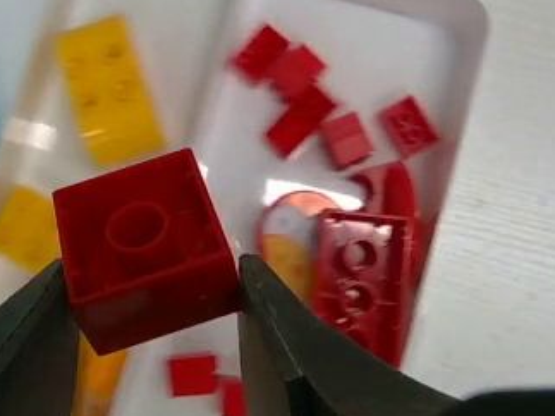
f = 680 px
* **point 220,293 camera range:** 13 centimeters
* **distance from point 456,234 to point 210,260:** 20 centimeters
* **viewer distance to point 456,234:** 31 centimeters
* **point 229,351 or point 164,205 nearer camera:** Point 164,205
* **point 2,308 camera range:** 11 centimeters
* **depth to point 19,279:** 30 centimeters
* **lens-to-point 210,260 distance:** 13 centimeters
